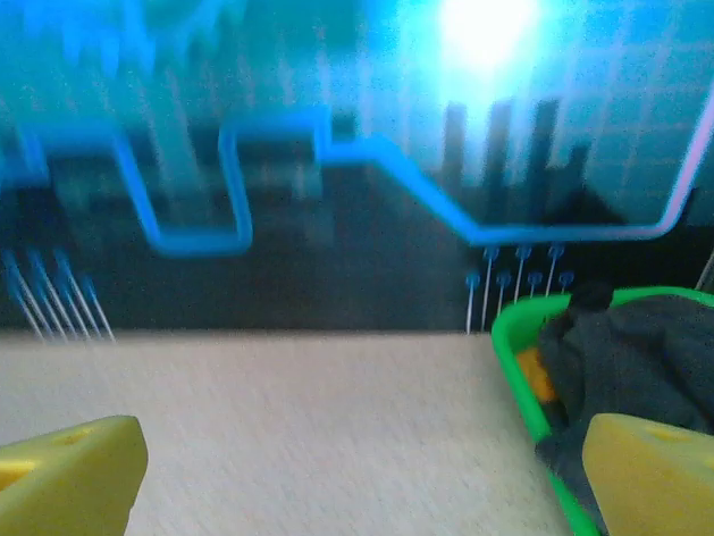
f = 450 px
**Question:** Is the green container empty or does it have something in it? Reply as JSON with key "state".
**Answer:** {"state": "has something in it"}

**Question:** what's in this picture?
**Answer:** A blurry wrist-camera view of a pale speckled surface with a green bin of dark cloth on the right, two yellow gripper fingers at the bottom corners, and a blue circuit-style graphic backdrop behind.

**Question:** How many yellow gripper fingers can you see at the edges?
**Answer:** There are two yellow gripper fingers in view.

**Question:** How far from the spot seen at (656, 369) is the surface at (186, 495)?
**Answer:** 43.0 centimetres

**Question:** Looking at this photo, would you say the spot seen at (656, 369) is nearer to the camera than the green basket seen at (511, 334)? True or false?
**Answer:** True

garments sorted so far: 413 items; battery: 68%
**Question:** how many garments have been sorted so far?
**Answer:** 413 items

